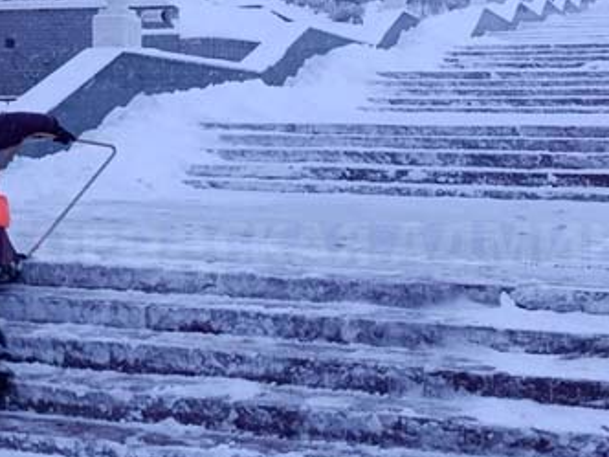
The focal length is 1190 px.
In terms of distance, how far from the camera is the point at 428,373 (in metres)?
5.74

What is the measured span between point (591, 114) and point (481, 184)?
328 centimetres

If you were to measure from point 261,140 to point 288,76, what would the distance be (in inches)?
165

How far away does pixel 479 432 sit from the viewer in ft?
17.5

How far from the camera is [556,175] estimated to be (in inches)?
419

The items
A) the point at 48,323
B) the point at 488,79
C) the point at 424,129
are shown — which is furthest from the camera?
the point at 488,79

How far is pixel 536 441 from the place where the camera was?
208 inches

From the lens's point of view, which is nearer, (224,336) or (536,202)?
(224,336)

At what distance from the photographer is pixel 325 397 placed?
5.77 meters

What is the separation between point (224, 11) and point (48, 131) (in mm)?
37376

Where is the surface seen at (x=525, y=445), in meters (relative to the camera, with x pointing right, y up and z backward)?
(0.97, -0.95, -5.29)

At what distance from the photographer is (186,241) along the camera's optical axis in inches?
306

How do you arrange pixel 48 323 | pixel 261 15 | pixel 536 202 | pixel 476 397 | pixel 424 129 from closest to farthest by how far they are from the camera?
pixel 476 397, pixel 48 323, pixel 536 202, pixel 424 129, pixel 261 15

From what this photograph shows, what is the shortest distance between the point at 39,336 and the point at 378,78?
36.4ft

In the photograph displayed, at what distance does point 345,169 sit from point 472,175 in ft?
3.93

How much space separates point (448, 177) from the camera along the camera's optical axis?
10.9 metres

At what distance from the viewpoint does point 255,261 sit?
23.4ft

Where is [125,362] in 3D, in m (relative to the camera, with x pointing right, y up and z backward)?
(-0.94, -0.70, -6.26)

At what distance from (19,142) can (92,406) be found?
1.37 m

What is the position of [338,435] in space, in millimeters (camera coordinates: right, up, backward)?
(156, -952, -5515)

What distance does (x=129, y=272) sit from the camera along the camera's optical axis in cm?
694

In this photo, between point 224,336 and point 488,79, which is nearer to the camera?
point 224,336

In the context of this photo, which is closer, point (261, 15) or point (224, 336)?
point (224, 336)
